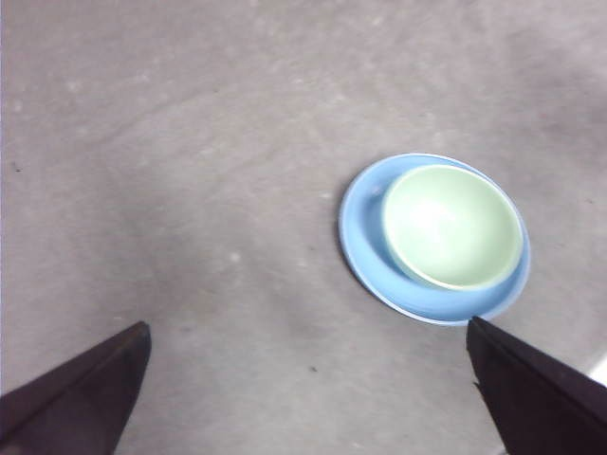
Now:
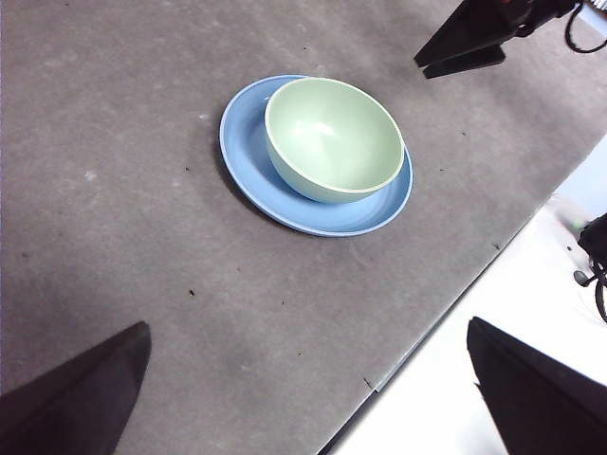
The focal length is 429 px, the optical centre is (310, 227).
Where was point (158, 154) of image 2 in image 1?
[289, 236]
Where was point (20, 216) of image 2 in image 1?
[184, 295]
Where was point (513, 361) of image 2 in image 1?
on the gripper
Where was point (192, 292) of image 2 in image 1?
[315, 371]
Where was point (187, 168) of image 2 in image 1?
[313, 249]
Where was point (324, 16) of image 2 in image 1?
[446, 77]
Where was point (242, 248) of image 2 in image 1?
[359, 330]
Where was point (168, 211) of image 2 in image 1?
[296, 292]
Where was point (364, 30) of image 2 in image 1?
[487, 88]
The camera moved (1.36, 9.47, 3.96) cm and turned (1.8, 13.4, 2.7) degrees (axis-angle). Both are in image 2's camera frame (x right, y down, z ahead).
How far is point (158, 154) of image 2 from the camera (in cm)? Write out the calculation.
In image 1: (289, 236)
Lens distortion: small
Corrected for the turn = (289, 236) rotated by (-1.8, -13.4, -2.7) degrees = (186, 254)
Shift in y = 254 - 154 = 100 px
Pixels from centre = 254 - 227 = 27 px
Depth = (focal length * move down - pixels from centre * move ahead) / shift = (429 * 9.47 - 27 * 3.96) / 100 = (4062.63 - 106.92) / 100 = 3955.71 / 100 = 39.6 cm
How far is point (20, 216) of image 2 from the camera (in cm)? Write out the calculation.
In image 1: (184, 295)
Lens distortion: small
Corrected for the turn = (184, 295) rotated by (-1.8, -13.4, -2.7) degrees = (68, 326)
Shift in y = 326 - 216 = 110 px
Pixels from centre = 326 - 227 = 99 px
Depth = (focal length * move down - pixels from centre * move ahead) / shift = (429 * 9.47 - 99 * 3.96) / 110 = (4062.63 - 392.04) / 110 = 3670.59 / 110 = 33.4 cm
